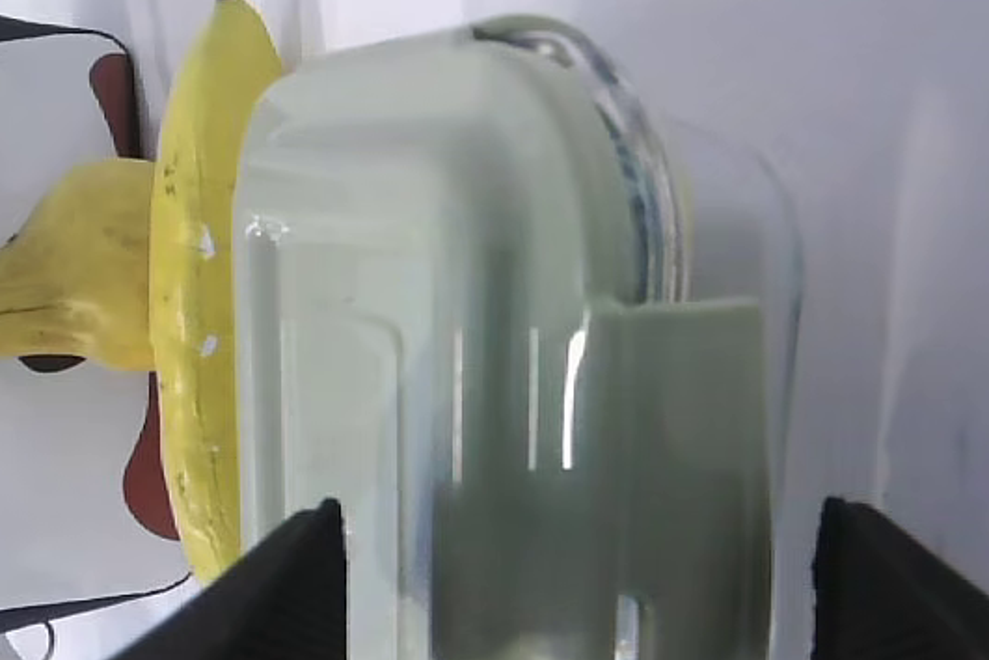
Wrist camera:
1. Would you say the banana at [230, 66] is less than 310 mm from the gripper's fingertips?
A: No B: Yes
B
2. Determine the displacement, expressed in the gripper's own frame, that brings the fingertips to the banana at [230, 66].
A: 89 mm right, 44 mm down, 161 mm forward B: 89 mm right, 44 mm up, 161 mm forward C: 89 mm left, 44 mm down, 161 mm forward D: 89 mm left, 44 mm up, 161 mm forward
D
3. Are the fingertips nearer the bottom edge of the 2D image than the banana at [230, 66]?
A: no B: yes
B
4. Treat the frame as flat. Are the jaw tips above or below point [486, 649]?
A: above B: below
A
